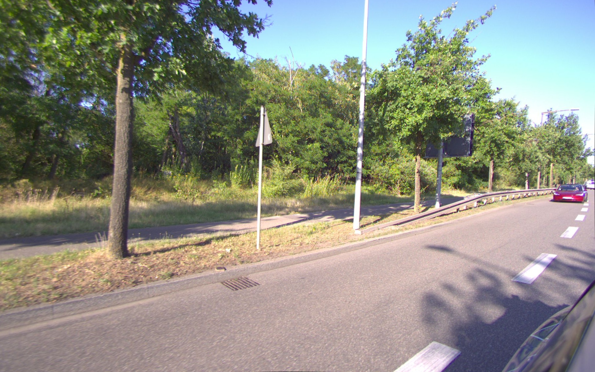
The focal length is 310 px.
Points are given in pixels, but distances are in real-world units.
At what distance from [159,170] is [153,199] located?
27.0 feet

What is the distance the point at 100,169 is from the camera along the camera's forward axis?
20611 millimetres

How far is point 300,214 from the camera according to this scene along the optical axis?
11.7m

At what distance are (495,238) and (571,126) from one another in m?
39.6

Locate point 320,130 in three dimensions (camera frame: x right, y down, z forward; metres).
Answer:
(1.84, -3.47, 21.19)

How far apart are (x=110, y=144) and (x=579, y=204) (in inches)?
1357

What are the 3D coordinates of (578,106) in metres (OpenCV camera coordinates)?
(27.50, -7.03, 29.70)

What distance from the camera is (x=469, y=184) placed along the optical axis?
105 feet

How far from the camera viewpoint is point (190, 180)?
16.5 metres

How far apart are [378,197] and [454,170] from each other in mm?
17663

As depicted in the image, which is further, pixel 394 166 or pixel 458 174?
pixel 458 174

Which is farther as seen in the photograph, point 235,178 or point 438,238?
point 235,178

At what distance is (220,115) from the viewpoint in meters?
19.4

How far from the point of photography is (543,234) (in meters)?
9.05

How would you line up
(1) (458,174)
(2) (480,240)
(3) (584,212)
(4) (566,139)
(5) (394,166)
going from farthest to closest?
(4) (566,139) → (1) (458,174) → (5) (394,166) → (3) (584,212) → (2) (480,240)

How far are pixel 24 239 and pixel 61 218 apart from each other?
7.58 feet

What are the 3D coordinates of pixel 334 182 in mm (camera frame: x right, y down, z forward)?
(2846, 12, 21583)

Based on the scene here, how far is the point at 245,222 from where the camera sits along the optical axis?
9.45 metres

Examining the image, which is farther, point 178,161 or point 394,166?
point 394,166

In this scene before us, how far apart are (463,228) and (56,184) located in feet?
50.7

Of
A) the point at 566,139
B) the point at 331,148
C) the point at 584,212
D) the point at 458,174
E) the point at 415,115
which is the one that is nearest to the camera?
the point at 415,115

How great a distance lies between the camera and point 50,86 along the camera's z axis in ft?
20.2

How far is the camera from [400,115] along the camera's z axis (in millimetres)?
10628
